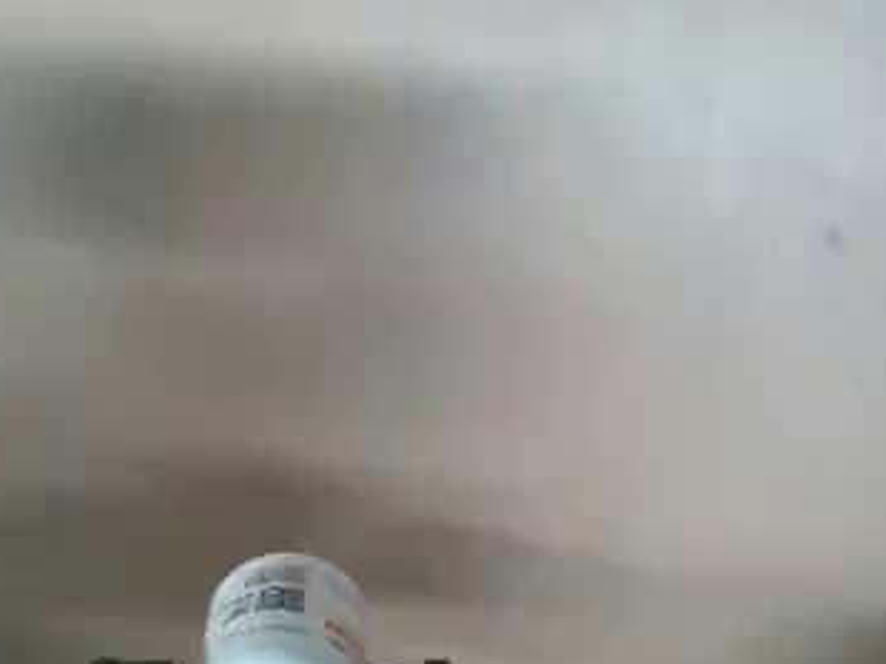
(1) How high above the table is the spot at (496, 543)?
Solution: 0.0 cm
